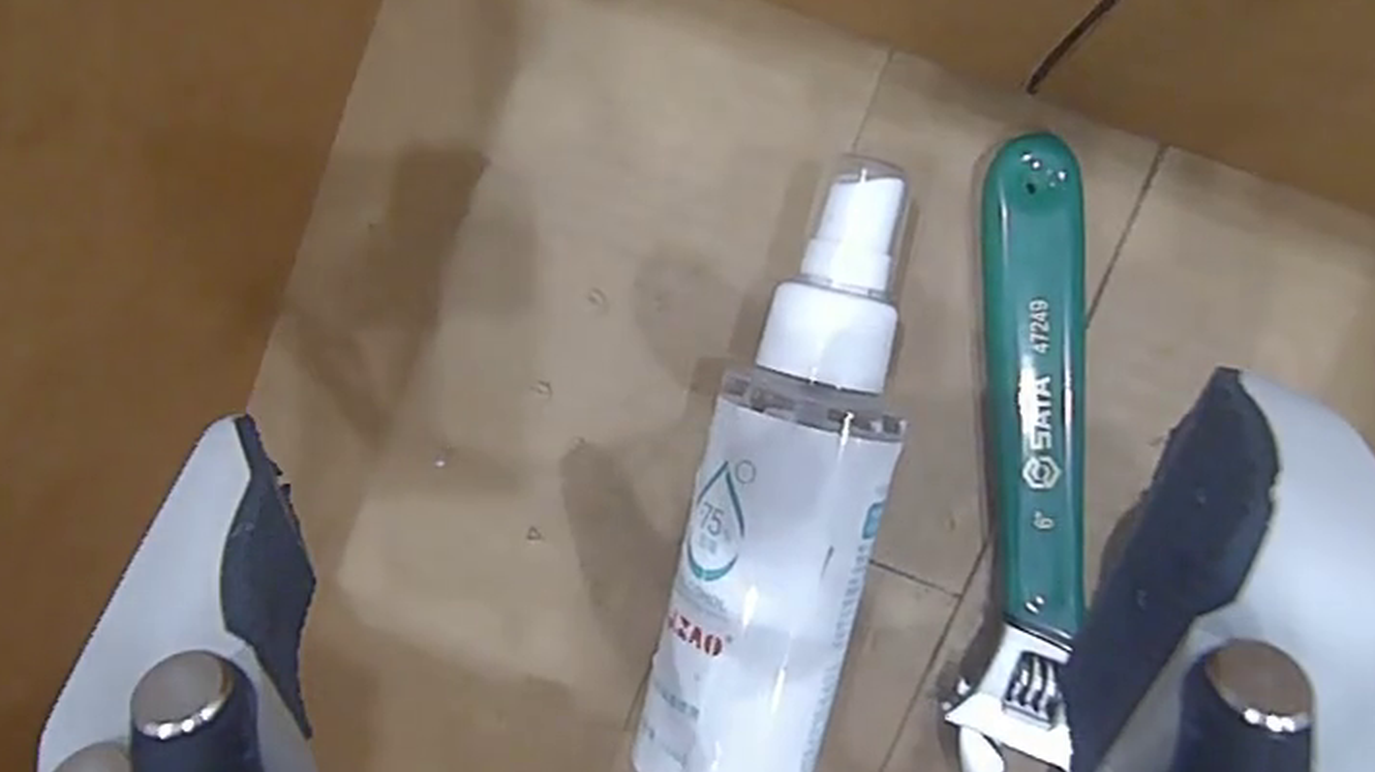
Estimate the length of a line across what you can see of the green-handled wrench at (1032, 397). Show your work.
Real size ≈ 13.3 cm
Edges: (1010, 747), (1050, 135)
Size in pixels = √((1050 - 1010)² + (747 - 135)²) = 613 px
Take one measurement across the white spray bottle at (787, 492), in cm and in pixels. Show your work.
Real size ≈ 3.7 cm
Edges: (698, 469), (879, 517)
Size in pixels = √((879 - 698)² + (517 - 469)²) = 187 px
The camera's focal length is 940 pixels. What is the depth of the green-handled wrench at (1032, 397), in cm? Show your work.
Depth = focal length · real size / size in pixels = 940 · 13.3 / 613 = 20.4 cm
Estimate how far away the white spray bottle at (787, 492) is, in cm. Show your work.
Depth = focal length · real size / size in pixels = 940 · 3.7 / 187 = 18.6 cm
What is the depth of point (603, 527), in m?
0.22
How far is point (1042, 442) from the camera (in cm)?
19.9
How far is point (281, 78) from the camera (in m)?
0.19
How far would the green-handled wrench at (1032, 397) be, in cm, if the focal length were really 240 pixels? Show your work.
Depth = focal length · real size / size in pixels = 240 · 13.3 / 613 = 5.2 cm
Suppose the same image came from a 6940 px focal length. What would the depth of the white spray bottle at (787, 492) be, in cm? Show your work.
Depth = focal length · real size / size in pixels = 6940 · 3.7 / 187 = 137.3 cm
